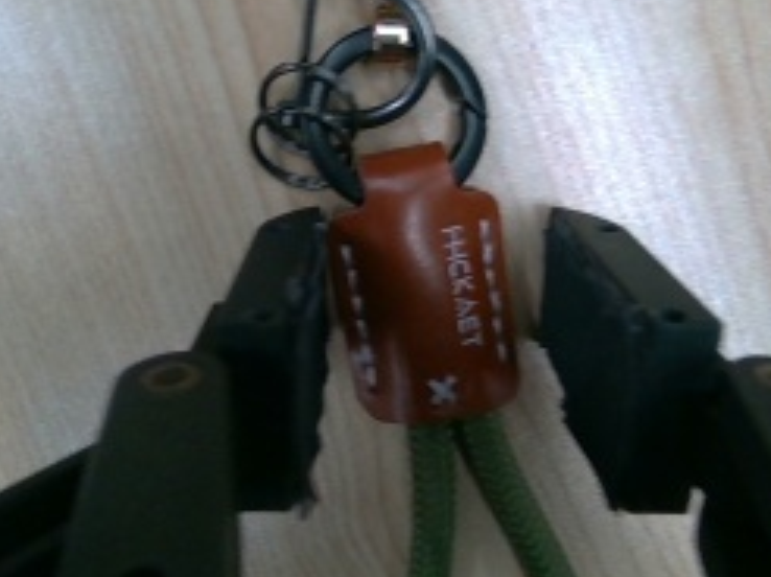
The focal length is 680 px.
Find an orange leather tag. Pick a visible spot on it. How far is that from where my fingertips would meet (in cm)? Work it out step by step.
Where the fingertips would meet: at (432, 265), depth ≈ 11.2 cm
Orange leather tag: at (415, 246), depth ≈ 9.6 cm
Forward = object depth − fingertip depth = 9.6 − 11.2 = -1.6 cm
Right of the fingertips ≈ -0.4 cm
Down from the fingertips ≈ -0.4 cm
Distance = √(forward² + right² + down²) = √((-1.6)² + (-0.4)² + (-0.4)²) = 1.7 cm
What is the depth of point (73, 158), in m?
0.11
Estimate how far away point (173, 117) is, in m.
0.11
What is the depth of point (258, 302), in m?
0.07
